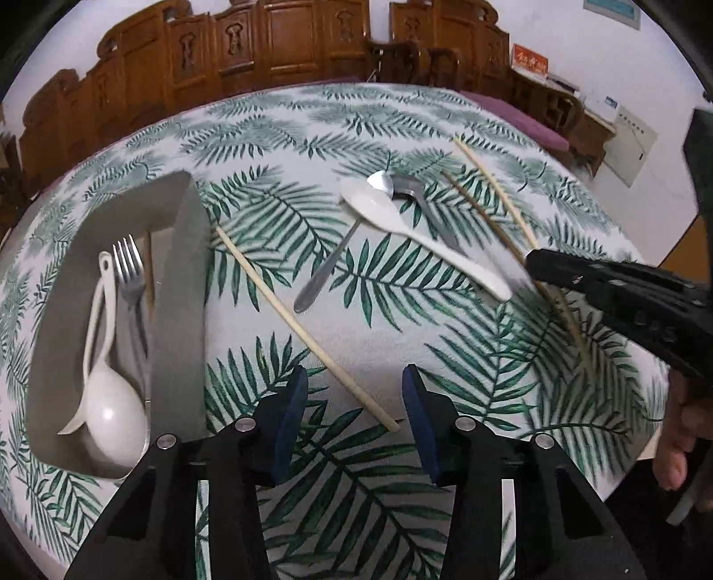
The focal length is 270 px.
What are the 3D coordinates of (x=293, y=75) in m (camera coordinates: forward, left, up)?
(0.858, 0.269, 0.983)

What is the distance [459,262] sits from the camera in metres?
0.183

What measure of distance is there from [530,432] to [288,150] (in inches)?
13.73

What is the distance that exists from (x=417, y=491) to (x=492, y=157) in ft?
1.274

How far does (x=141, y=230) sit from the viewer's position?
0.618 feet

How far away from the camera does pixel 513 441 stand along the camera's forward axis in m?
0.067

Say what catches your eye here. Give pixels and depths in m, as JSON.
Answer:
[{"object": "grey tray", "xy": [181, 277], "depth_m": 0.129}, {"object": "fork", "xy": [129, 272], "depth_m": 0.167}]

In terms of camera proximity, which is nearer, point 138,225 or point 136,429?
point 136,429

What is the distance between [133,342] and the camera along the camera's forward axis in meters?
0.141

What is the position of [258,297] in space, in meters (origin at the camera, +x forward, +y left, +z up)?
(0.167, 0.062, 0.004)

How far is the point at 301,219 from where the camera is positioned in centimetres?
21.0

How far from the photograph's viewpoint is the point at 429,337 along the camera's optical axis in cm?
15.8

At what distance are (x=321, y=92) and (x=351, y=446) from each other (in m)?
0.613

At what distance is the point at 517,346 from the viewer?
155 mm

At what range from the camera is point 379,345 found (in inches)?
6.05

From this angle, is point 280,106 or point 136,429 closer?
point 136,429

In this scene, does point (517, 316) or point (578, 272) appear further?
point (517, 316)

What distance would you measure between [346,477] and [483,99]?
4.762 feet
